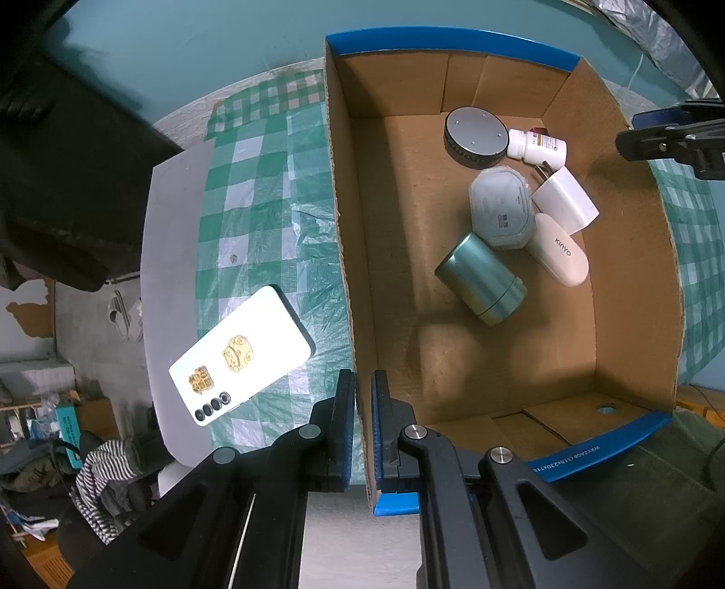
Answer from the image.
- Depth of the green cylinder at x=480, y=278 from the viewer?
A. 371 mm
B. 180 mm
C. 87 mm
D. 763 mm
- B. 180 mm
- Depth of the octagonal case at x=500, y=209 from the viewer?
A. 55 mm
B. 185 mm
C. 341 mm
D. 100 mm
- B. 185 mm
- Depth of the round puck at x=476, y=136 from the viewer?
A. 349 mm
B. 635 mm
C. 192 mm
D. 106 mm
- C. 192 mm
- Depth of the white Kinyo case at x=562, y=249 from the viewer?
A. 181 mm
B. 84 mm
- A. 181 mm
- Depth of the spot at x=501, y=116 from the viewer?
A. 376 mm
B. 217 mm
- B. 217 mm
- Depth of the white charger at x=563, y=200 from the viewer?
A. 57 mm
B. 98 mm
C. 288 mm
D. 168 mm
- D. 168 mm
